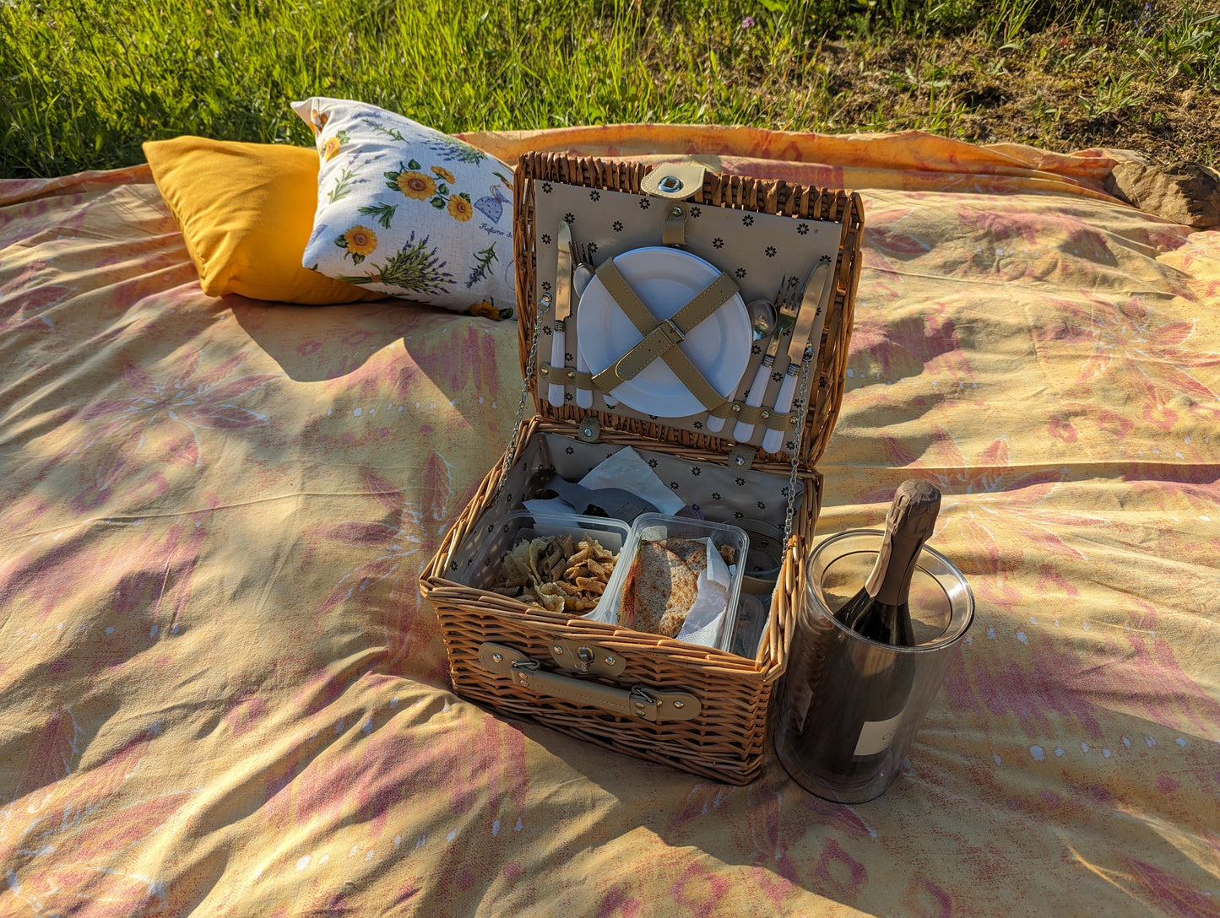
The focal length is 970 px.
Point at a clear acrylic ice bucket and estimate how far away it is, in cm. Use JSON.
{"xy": [860, 673], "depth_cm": 70.3}
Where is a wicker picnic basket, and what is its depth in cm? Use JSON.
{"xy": [615, 656], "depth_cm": 72.6}
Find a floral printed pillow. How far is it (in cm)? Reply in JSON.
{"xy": [410, 210], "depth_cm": 116.0}
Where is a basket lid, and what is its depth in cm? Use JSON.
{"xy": [748, 270], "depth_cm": 81.1}
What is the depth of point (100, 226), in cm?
134.4
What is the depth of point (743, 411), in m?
0.880
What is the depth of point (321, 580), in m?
0.904
